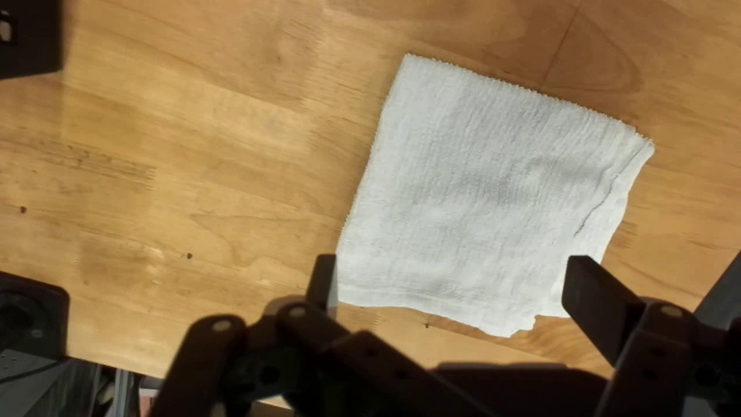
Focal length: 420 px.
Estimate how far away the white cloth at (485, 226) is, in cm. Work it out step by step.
Actual size ≈ 21.6 cm
Edges: (454, 319), (531, 90)
Apparent size = √((531 − 454)² + (319 − 90)²) = 242 px
Distance from the camera = focal length × actual size ÷ apparent size = 420 × 21.6 ÷ 242 = 37.5 cm
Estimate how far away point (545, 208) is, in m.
0.358
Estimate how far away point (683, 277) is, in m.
0.394
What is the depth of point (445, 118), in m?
0.323
